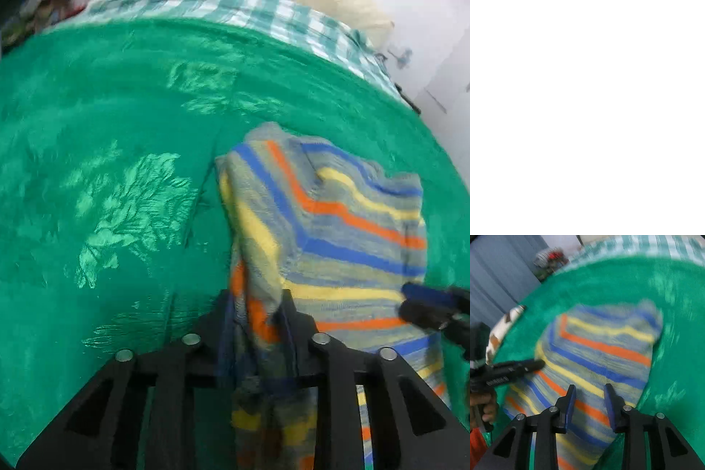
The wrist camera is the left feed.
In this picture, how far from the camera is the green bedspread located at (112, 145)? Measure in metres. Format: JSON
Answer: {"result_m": 0.142}
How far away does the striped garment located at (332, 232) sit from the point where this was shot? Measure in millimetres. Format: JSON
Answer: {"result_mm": 136}
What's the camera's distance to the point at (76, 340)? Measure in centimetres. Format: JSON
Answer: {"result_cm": 8.5}
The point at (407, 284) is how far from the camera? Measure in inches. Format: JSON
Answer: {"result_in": 5.6}
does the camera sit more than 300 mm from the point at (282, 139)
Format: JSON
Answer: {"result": false}
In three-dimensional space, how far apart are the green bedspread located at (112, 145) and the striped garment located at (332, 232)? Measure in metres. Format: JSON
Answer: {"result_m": 0.172}
